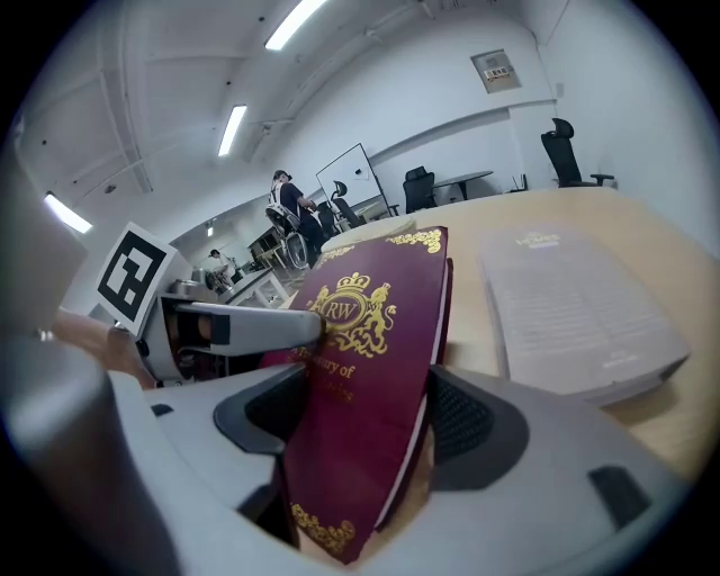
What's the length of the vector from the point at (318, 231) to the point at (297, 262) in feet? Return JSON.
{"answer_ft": 1.6}
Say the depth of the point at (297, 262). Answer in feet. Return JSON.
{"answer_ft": 6.8}
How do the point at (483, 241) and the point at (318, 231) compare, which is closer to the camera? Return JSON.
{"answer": "point at (483, 241)"}
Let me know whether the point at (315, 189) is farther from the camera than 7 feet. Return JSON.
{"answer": true}
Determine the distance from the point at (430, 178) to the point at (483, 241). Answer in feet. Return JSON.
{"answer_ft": 7.6}
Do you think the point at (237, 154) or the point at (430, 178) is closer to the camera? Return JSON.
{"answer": "point at (430, 178)"}
